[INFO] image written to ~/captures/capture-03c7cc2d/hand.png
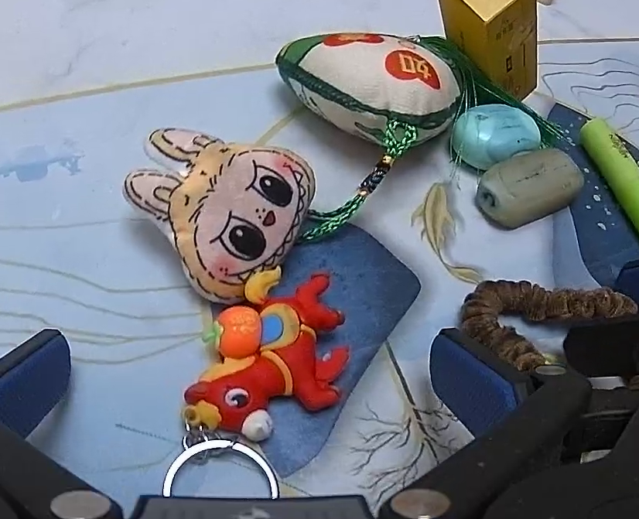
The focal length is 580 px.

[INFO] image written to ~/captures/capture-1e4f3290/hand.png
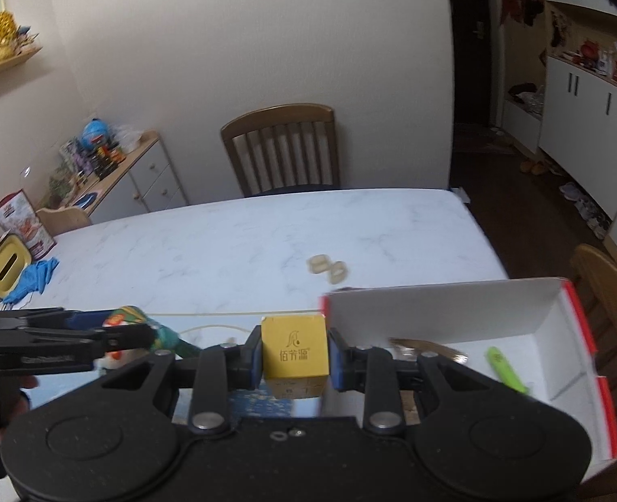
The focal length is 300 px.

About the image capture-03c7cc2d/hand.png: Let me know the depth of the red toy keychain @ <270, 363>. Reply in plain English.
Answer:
It's about 15.8 cm away.
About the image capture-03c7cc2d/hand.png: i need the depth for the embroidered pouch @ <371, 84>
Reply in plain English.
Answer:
It's about 20.0 cm away.
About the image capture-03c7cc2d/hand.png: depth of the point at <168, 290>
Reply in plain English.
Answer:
Looks like 18.0 cm.
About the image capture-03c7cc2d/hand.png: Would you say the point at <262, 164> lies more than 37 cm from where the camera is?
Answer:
no
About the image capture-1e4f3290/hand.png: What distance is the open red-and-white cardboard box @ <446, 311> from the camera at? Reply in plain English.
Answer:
29.4 cm from the camera.
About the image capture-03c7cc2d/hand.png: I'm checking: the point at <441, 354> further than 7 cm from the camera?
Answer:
yes
